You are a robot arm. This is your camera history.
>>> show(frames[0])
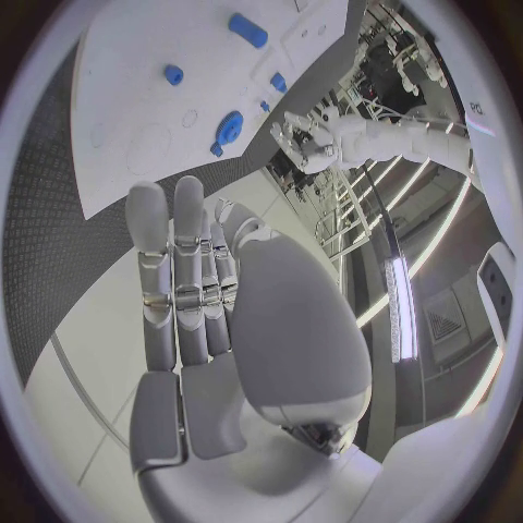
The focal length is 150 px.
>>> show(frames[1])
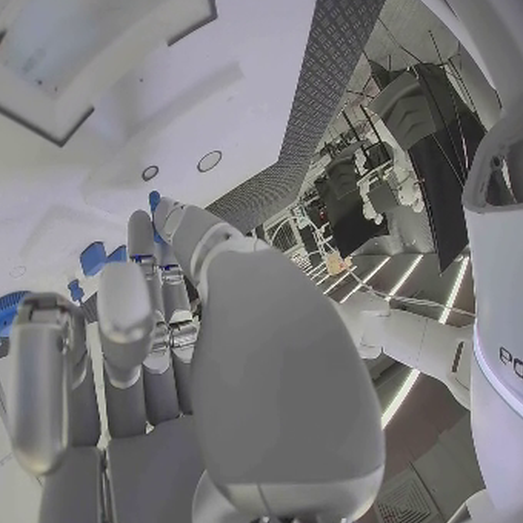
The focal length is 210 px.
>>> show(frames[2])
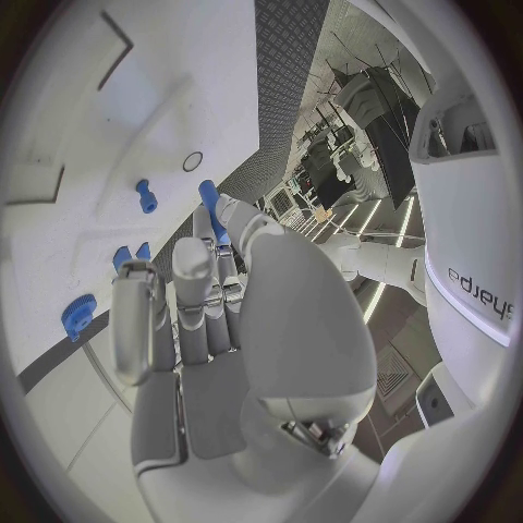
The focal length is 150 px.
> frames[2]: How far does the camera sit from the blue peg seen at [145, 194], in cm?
9.3
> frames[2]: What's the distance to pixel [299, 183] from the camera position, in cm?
299.3
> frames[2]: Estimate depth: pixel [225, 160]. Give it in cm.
18.0
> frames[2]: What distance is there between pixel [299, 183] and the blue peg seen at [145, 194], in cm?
335.1
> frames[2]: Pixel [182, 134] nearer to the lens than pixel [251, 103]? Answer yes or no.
Yes
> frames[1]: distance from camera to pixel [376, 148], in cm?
245.3
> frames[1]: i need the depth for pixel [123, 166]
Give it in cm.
10.5
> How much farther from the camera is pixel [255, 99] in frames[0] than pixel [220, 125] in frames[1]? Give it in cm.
7.0
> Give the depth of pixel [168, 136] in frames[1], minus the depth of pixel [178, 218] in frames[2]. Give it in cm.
-9.6
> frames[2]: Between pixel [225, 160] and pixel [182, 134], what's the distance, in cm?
9.2
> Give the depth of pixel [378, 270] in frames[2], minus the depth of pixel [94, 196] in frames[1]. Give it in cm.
21.1
